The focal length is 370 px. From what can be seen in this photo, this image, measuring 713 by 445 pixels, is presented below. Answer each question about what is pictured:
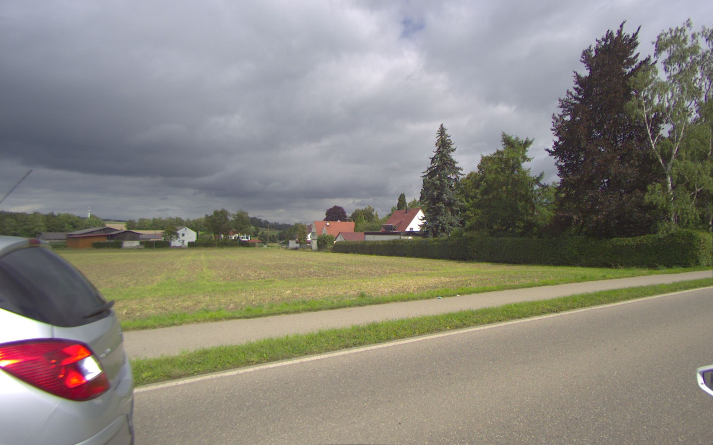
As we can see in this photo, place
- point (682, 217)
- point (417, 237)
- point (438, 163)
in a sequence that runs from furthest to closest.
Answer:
1. point (438, 163)
2. point (417, 237)
3. point (682, 217)

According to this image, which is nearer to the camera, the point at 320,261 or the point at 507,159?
the point at 320,261

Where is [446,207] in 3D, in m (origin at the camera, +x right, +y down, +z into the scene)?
(15.77, -3.14, 65.66)

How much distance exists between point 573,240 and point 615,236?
133 inches

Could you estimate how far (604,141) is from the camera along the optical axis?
34402 mm

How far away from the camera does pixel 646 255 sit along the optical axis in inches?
1080

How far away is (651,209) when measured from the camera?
30.0 metres

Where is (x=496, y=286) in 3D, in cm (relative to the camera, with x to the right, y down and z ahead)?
(541, 231, 1439)

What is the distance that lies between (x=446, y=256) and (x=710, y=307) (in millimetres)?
42674

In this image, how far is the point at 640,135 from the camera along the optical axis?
32.9 meters

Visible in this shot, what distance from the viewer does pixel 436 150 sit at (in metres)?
67.1

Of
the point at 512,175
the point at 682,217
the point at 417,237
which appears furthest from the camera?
the point at 417,237

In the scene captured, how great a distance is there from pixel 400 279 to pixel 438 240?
113ft

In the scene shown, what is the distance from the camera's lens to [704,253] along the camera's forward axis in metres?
25.5

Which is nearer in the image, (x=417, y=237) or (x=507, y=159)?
(x=507, y=159)

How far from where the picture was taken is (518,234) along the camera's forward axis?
4521 centimetres

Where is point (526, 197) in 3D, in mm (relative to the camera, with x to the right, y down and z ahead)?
(21842, -3457, 47902)

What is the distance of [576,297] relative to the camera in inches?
327

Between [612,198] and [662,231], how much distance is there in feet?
25.7

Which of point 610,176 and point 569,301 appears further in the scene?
point 610,176

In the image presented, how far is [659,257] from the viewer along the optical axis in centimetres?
2666

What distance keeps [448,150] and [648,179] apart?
37.7 m

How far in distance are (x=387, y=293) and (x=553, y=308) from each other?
6.03m
